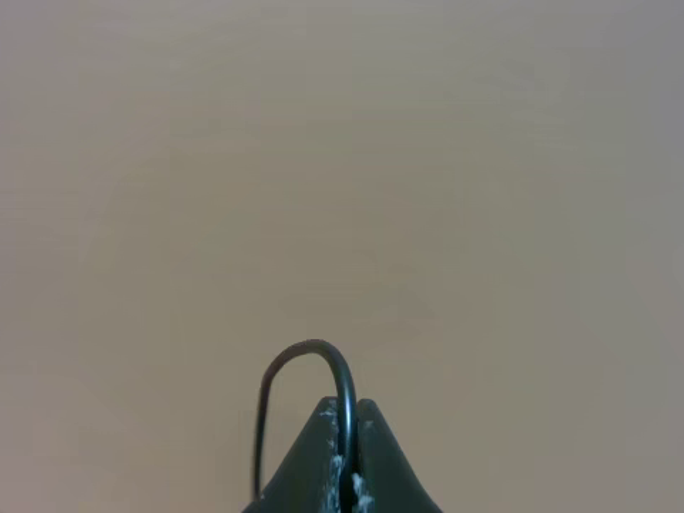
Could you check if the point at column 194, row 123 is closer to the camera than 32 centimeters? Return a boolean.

true

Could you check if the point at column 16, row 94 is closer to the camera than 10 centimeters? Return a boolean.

false

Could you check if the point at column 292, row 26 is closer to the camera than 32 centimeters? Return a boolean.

true

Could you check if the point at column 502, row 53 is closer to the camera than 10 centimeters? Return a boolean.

false

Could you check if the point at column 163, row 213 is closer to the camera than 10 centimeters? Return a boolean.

false

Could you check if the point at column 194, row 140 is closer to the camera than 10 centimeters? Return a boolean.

false

